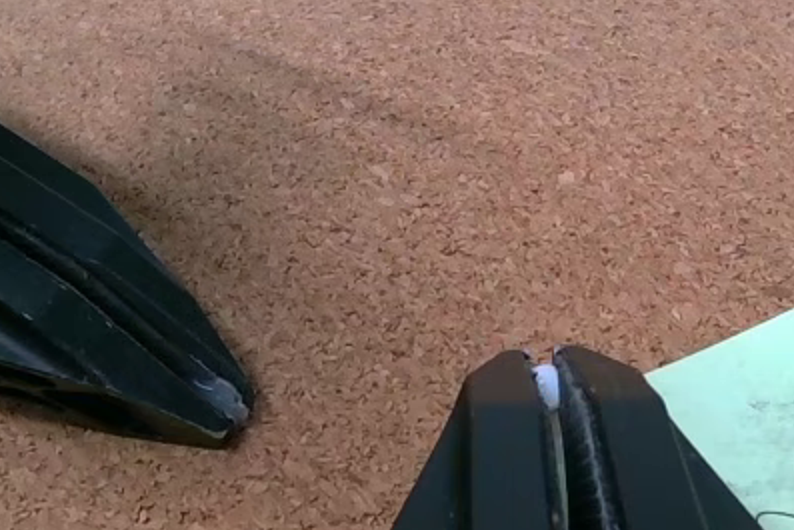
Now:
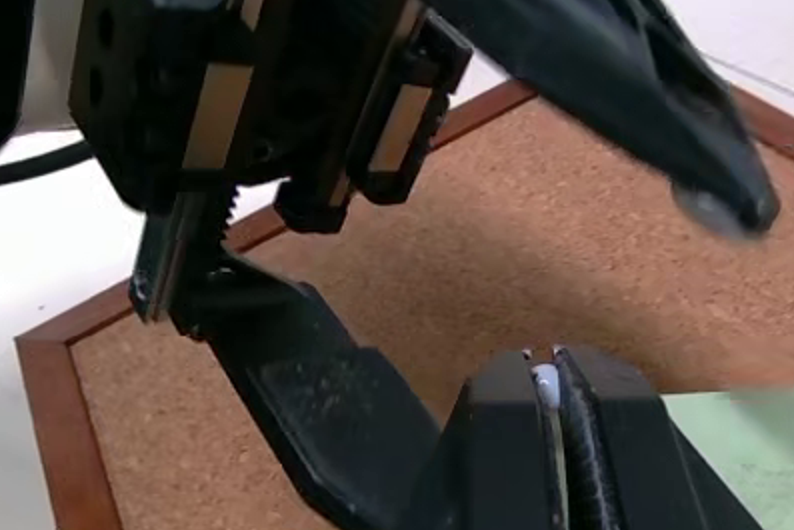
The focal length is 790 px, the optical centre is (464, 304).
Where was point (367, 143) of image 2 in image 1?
moved
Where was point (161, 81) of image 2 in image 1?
moved
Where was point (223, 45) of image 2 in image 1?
moved
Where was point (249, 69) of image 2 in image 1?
moved
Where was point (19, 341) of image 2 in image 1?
out of view
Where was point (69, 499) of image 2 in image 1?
out of view
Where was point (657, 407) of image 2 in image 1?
on the gripper
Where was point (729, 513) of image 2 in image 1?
on the gripper
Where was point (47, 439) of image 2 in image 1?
out of view
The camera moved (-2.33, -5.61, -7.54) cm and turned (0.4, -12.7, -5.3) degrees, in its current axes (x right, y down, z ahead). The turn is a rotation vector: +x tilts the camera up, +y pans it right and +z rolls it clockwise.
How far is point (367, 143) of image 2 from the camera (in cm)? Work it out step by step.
In image 1: it moved, so can't triangulate
Depth by eye ≈ 14.5 cm
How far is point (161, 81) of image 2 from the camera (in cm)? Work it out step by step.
In image 1: it moved, so can't triangulate
Depth by eye ≈ 11.0 cm
